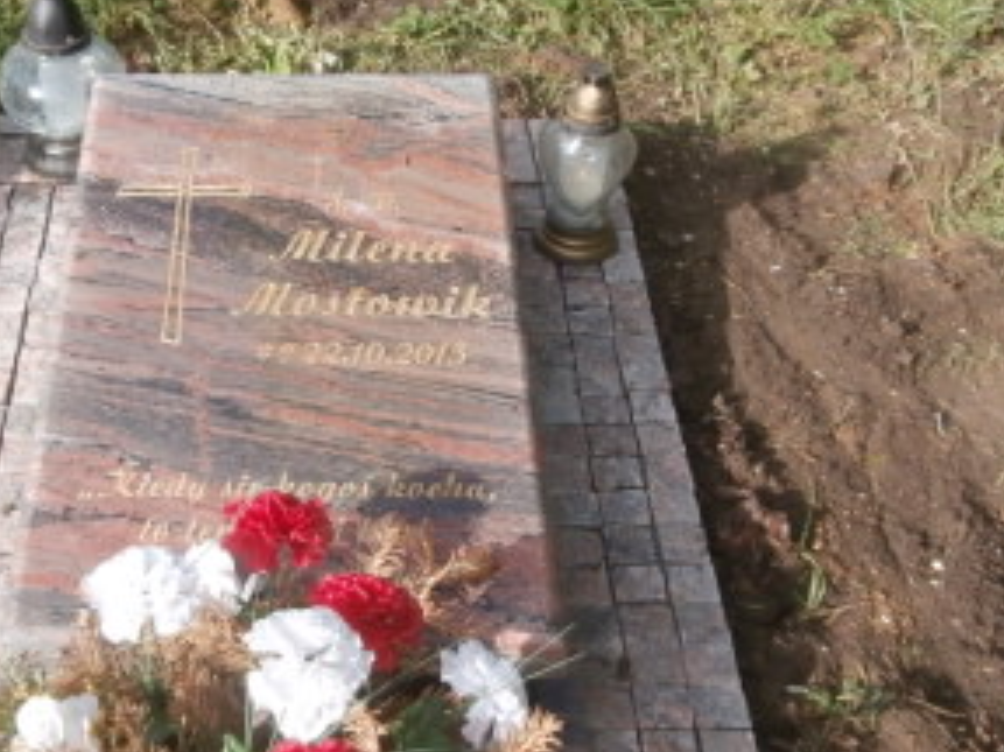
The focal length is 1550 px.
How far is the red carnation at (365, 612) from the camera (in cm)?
115.0
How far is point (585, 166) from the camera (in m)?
1.838
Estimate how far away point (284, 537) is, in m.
1.347
